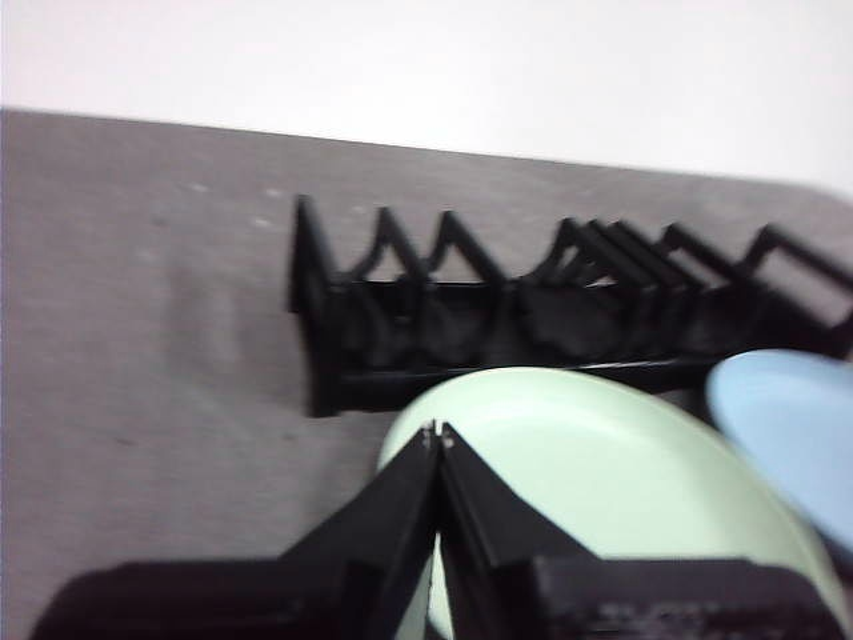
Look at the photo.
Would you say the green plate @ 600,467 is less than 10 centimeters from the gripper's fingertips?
No.
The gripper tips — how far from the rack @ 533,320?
30.8 centimeters.
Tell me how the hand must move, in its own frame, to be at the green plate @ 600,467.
8.9 centimeters to the right, 11.9 centimeters down, 16.7 centimeters forward.
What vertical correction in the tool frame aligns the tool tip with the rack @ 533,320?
7.9 centimeters down.
